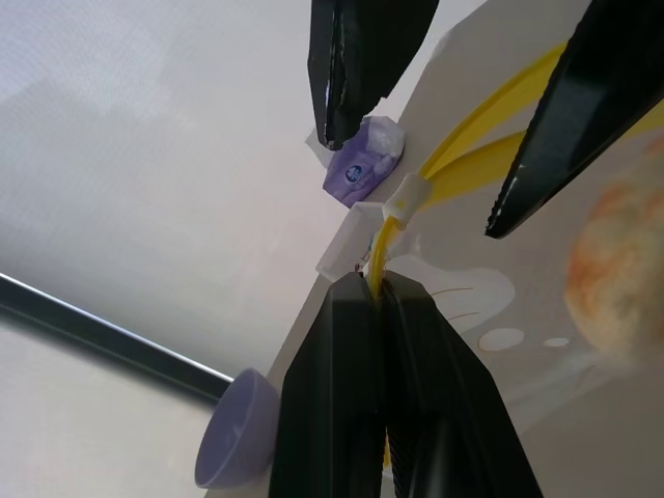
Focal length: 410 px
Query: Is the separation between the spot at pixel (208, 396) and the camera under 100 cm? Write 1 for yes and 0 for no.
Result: 1
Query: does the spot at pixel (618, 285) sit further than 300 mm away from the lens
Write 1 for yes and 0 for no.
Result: 0
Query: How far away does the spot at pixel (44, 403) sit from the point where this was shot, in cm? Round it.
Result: Approximately 70 cm.
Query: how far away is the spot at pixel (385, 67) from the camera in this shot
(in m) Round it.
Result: Close to 0.10 m.
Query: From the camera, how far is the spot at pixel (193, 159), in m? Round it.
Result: Around 0.77 m.
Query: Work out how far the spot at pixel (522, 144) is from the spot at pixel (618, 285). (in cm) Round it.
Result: 16 cm or so.
